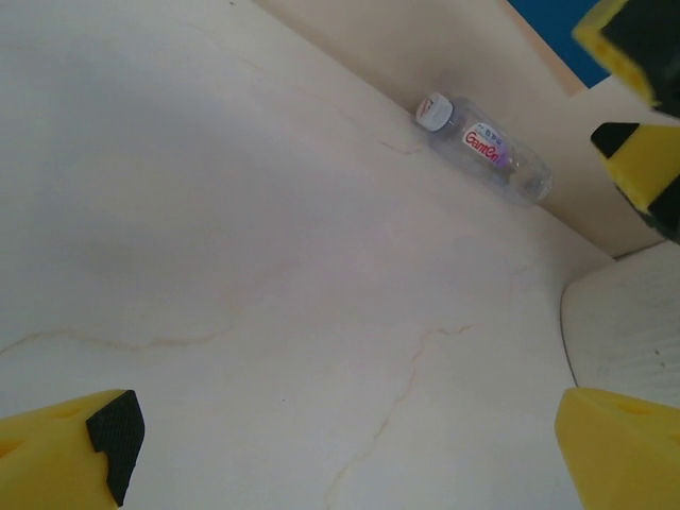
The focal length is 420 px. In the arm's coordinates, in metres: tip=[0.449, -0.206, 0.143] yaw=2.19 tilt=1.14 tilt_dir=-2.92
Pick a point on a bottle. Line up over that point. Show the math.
Bottle: pixel (463, 135)
Going straight down, the gripper lands at: (162, 454)
Gap right in the picture ≈ 0.204 m
Gap up in the picture ≈ 0.281 m
Picture right, in the arm's axes = (cos(yaw), sin(yaw)) = (cos(2.19), sin(2.19)) = (-0.580, 0.814)
Picture up, in the arm's axes = (-sin(yaw), cos(yaw)) = (-0.814, -0.580)
Move = gap right · picture right + gap up · picture up = 0.204 · (-0.580, 0.814) + 0.281 · (-0.814, -0.580) = (-0.347, 0.003) m
New position = tip + move = (0.449, -0.206) + (-0.347, 0.003) = (0.102, -0.203) m
Length of the move = √((-0.347)² + 0.003²) = 0.347 m
Lined up to begin with (within 0.02 m)? 0.347 ≥ 0.02, so no
